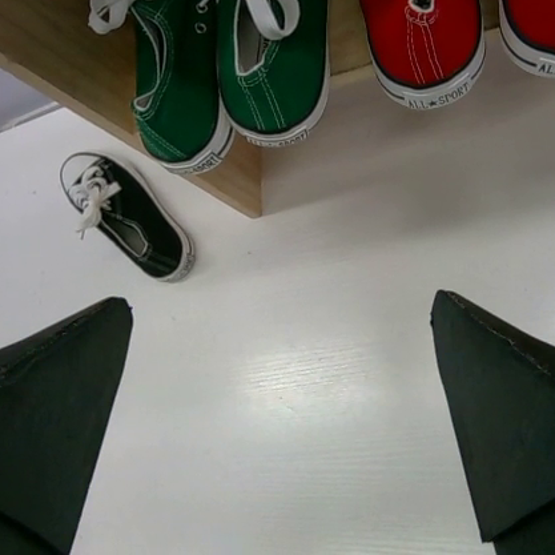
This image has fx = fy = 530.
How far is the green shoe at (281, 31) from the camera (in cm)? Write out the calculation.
Real span ≈ 6.3 cm
Endpoints: (218, 31), (326, 31)
Span in pixels = 326 − 218 = 108 px
Depth = focal length × real span / span in pixels = 530 × 6.3 / 108 = 30.9 cm
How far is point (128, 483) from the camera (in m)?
0.576
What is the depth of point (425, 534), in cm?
44.0
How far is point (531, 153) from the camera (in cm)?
48.8
